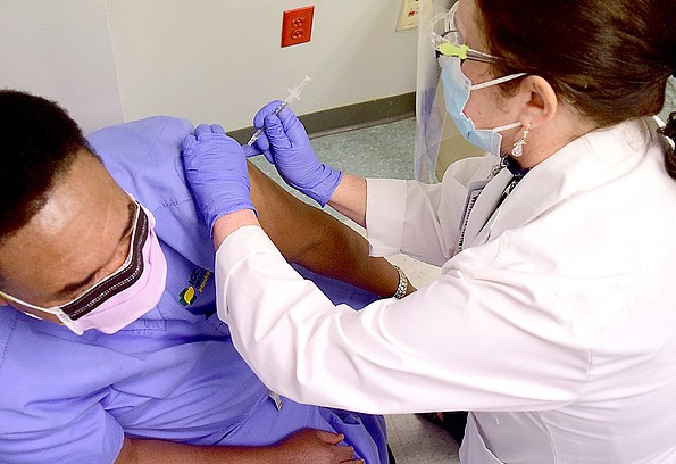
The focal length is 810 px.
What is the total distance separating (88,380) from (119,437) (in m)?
0.15

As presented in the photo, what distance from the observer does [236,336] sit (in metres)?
1.13

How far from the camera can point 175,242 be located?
47.1 inches

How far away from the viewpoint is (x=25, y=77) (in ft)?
4.41

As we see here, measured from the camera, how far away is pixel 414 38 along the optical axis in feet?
6.96

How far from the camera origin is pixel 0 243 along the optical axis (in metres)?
0.89

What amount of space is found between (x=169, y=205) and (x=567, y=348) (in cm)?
59

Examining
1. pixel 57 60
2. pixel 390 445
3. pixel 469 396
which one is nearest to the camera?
pixel 469 396

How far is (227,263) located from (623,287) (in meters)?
0.52

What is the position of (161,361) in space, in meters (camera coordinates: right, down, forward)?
(-0.27, 0.20, 1.24)

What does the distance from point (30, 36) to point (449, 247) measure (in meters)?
0.81

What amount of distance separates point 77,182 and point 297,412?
79 cm

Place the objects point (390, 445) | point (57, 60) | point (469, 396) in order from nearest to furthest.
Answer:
point (469, 396) < point (57, 60) < point (390, 445)

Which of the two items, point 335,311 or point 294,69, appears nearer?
point 335,311

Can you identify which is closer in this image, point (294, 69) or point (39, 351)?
point (39, 351)

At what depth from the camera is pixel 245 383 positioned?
4.74 feet

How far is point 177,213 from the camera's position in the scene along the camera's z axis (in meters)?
1.20

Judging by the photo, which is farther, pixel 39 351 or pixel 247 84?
pixel 247 84

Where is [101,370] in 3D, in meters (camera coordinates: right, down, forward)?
(-0.34, 0.20, 1.14)

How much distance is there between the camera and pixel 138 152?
1176mm

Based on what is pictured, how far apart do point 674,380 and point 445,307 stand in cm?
33

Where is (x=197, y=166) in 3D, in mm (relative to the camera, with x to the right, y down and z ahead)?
(-207, -96, 1173)

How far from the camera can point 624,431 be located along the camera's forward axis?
3.69 feet
